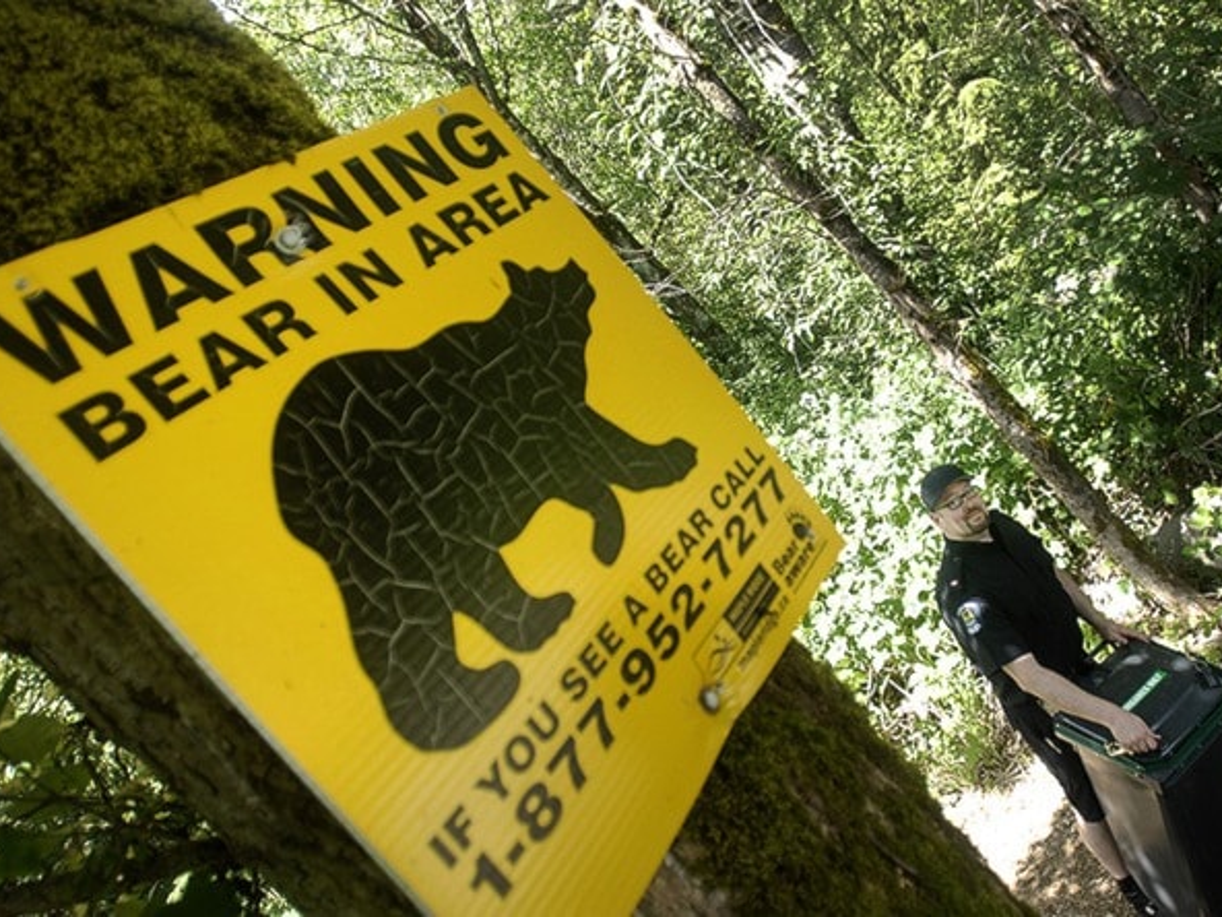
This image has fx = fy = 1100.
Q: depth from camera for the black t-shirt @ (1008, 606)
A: Approximately 147 in.
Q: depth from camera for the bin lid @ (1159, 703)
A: Approximately 139 in.
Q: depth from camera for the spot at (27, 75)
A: Approximately 68 in.
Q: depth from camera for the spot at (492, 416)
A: Approximately 69 in.
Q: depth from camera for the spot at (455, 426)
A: Approximately 67 in.
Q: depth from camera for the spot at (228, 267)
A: Approximately 65 in.
